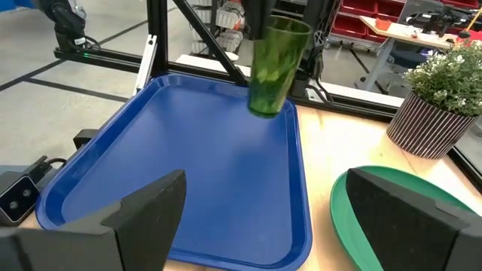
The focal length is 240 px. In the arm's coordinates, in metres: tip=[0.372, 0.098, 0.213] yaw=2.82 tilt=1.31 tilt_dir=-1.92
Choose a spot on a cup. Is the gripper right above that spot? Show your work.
Cup: pixel (280, 48)
Going straight down, the gripper lands: below the image
Error right in the image: about 0.049 m
Error up in the image: about 0.290 m
Image right, in the arm's axes = (cos(yaw), sin(yaw)) = (cos(2.82), sin(2.82)) = (-0.949, 0.316)
Image up, in the arm's axes = (-sin(yaw), cos(yaw)) = (-0.316, -0.949)
Move = error right * image right + error up * image up = 0.049 * (-0.949, 0.316) + 0.290 * (-0.316, -0.949) = (-0.138, -0.260) m
Goal = tip + move = (0.372, 0.098) + (-0.138, -0.260) = (0.234, -0.162) m
Distance to move = sqrt((-0.138)^2 + (-0.260)^2) = 0.294 m
Lined up (within 0.02 m)? 0.294 >= 0.02, so no
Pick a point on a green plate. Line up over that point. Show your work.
Green plate: pixel (350, 233)
Going straight down, the gripper lands: below the image
Error right in the image: about 0.168 m
Error up in the image: about 0.121 m
Image right, in the arm's axes = (cos(yaw), sin(yaw)) = (cos(2.82), sin(2.82)) = (-0.949, 0.316)
Image up, in the arm's axes = (-sin(yaw), cos(yaw)) = (-0.316, -0.949)
Move = error right * image right + error up * image up = 0.168 * (-0.949, 0.316) + 0.121 * (-0.316, -0.949) = (-0.198, -0.062) m
Goal = tip + move = (0.372, 0.098) + (-0.198, -0.062) = (0.174, 0.036) m
Distance to move = sqrt((-0.198)^2 + (-0.062)^2) = 0.207 m
Lined up before moving (within 0.02 m)? 0.207 >= 0.02, so no
